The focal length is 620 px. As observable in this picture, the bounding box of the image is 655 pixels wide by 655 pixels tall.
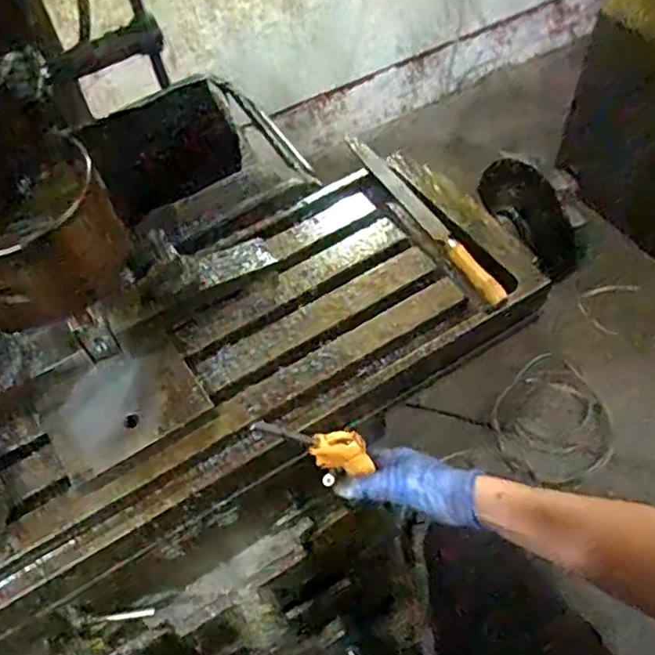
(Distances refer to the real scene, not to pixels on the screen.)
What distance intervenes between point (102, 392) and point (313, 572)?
11.11 inches

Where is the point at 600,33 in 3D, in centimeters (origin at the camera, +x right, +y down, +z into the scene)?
(70.0, -74.7, 169.9)

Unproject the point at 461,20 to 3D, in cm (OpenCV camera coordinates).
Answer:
(41.4, -93.7, 204.0)

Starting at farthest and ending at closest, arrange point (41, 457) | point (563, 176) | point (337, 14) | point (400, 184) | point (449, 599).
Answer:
point (563, 176) > point (337, 14) > point (400, 184) > point (449, 599) > point (41, 457)

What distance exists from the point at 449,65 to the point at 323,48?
492 millimetres

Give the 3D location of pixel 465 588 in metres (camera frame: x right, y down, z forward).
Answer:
(0.132, 0.251, 0.579)

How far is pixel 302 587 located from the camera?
2.037 feet

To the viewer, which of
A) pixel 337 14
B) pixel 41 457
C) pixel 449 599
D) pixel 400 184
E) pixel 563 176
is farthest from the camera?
pixel 563 176

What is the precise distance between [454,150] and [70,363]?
198.6 cm

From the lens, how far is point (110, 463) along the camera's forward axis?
0.49m

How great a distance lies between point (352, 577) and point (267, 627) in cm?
9.9

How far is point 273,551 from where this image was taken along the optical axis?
2.059 ft

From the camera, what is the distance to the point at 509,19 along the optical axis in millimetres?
2196

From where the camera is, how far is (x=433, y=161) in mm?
2310

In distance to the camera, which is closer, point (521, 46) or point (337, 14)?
point (337, 14)

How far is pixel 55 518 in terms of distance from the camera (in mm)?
490

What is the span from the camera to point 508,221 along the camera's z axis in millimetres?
733

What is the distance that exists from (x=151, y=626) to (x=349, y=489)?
24.8 centimetres

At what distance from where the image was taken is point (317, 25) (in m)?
1.80

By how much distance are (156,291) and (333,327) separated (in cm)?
16.5

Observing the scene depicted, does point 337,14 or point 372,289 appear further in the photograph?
point 337,14

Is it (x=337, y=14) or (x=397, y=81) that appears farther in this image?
(x=397, y=81)

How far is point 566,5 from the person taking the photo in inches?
86.65
